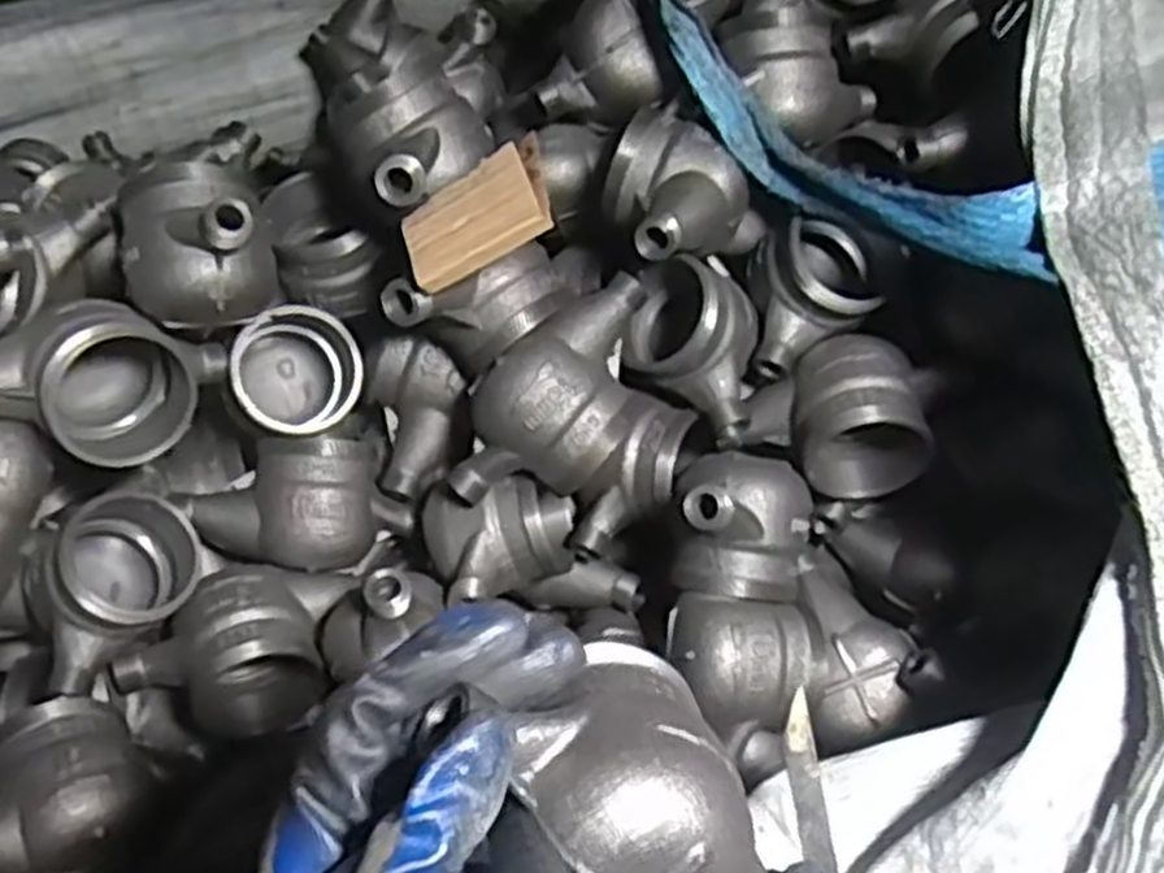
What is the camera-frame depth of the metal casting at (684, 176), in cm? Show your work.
Edges: (654, 109), (654, 262)
Physical size across the view ≈ 9.6 cm
Size in the image = 262 - 109 = 153 px
Focal length ≈ 1030 px
Distance = focal length × physical size / size in the image = 1030 × 9.6 / 153 = 64.6 cm
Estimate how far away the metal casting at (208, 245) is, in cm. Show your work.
Edges: (198, 160), (198, 329)
Physical size across the view ≈ 9.7 cm
Size in the image = 329 - 160 = 169 px
Distance = focal length × physical size / size in the image = 1030 × 9.7 / 169 = 59.1 cm
